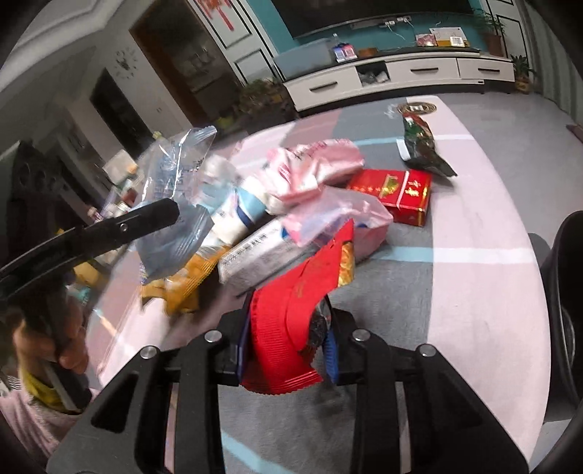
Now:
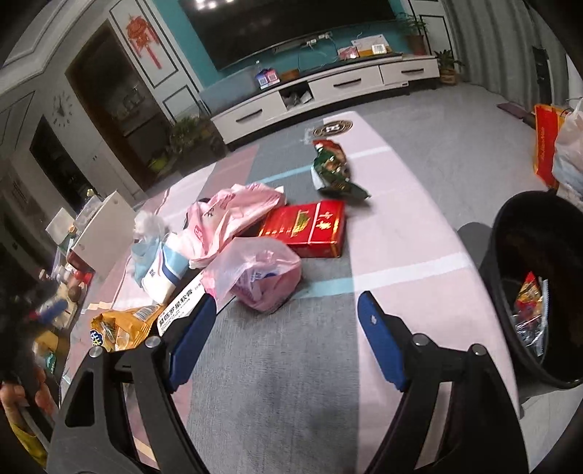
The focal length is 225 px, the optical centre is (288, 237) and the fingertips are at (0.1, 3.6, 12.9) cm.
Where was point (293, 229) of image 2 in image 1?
[382, 190]
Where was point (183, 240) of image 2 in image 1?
[264, 181]
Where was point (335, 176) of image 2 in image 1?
[428, 149]
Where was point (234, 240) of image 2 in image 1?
[324, 187]
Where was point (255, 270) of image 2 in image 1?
[349, 218]
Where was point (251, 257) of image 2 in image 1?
[348, 204]
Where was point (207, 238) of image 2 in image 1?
[294, 181]
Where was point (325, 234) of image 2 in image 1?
[414, 200]
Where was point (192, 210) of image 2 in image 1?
[278, 152]
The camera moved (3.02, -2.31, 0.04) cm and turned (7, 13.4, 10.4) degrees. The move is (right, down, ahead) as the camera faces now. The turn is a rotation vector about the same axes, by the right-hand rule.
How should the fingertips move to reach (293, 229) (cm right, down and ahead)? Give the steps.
Match in image 1: (382, 190)
Lens distortion: too large to triangulate
Estimated depth ≈ 22.9 cm
Right of the camera = (x − centre x) × depth / focal length = (293 − 288) × 22.9 / 225 = 0.5 cm
Down from the camera = (y − centre y) × depth / focal length = (229 − 237) × 22.9 / 225 = -0.8 cm
Offset = (right, down, depth) − fingertips = (0.5, -0.8, 22.9) − (0.1, 3.6, 12.9) = (0.4, -4.4, 10.0) cm
Is that point where the fingertips would close? no
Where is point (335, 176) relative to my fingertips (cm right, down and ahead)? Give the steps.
Match in image 1: (428, 149)
Lens distortion: too large to triangulate
Estimated depth ≈ 21.8 cm
Right of the camera ≈ 4.7 cm
Down from the camera ≈ -6.1 cm
Offset = (right, down, depth) − fingertips = (4.7, -6.1, 21.8) − (0.1, 3.6, 12.9) = (4.6, -9.7, 8.9) cm
Is that point where the fingertips would close? no
